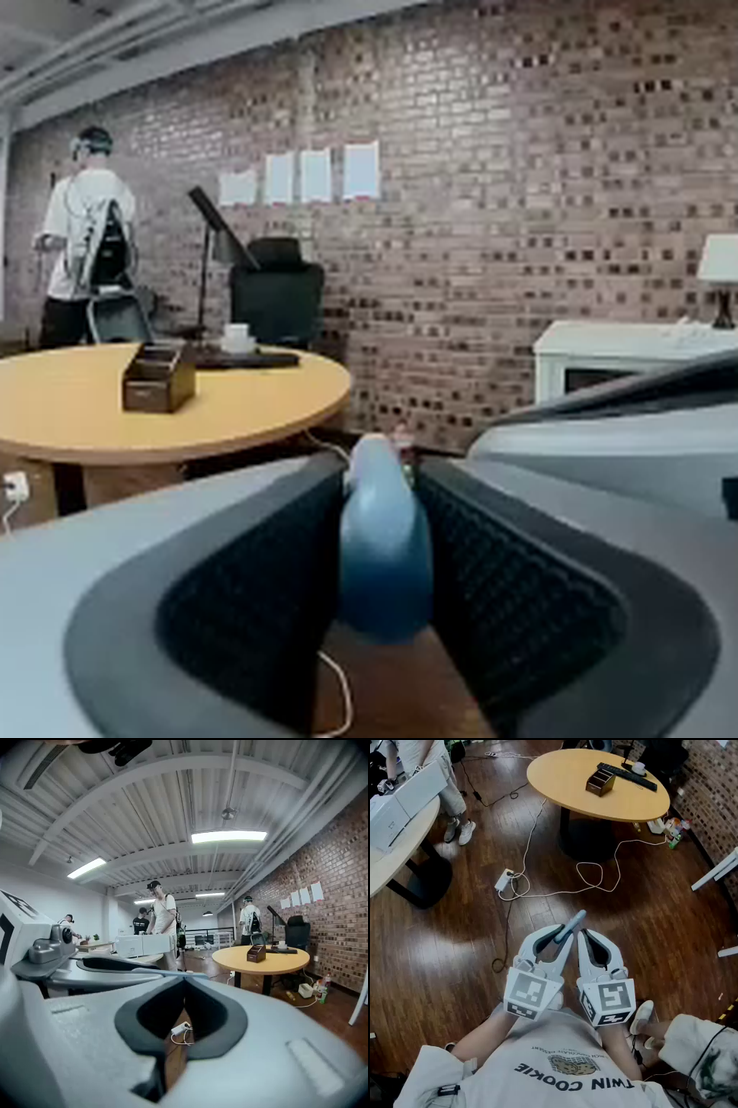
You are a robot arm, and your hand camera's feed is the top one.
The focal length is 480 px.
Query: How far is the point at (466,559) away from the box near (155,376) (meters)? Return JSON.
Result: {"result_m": 0.98}
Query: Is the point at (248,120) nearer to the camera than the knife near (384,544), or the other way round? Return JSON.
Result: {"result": "knife near (384,544)"}
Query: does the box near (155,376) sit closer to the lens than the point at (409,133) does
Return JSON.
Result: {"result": true}
